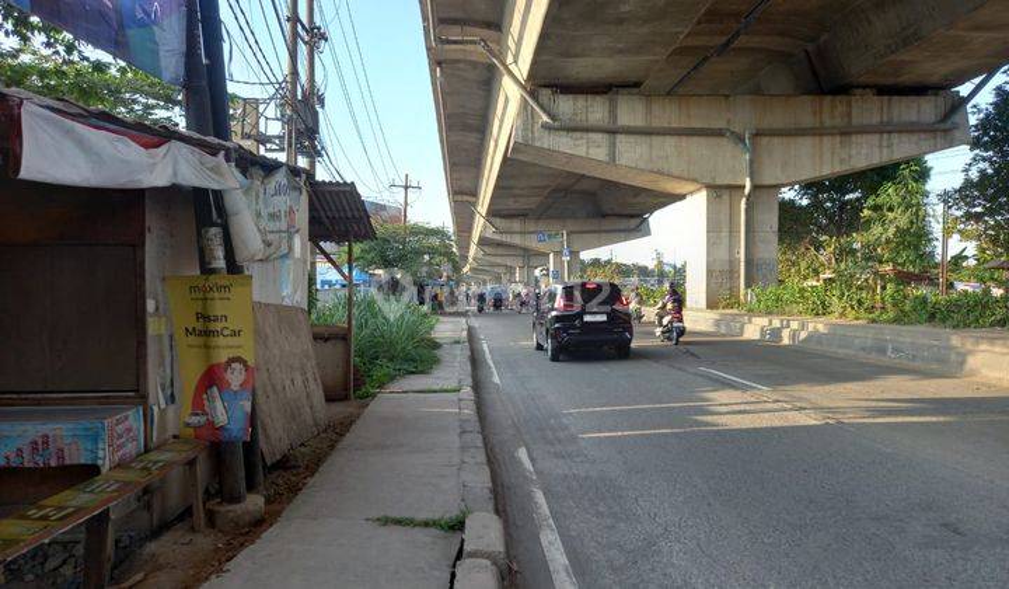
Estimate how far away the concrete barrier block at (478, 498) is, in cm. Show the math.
Opposite edges: (462, 498), (494, 498)
True span: about 24.5 cm
Apparent span = 494 - 462 = 32 px
Focal length: about 750 px
Distance from the camera = focal length * true span / apparent span = 750 * 24.5 / 32 = 574.2 cm
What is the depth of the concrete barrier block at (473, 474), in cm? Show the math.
Opposite edges: (459, 474), (490, 474)
True span: about 26.2 cm
Apparent span = 490 - 459 = 31 px
Distance from the camera = focal length * true span / apparent span = 750 * 26.2 / 31 = 633.9 cm
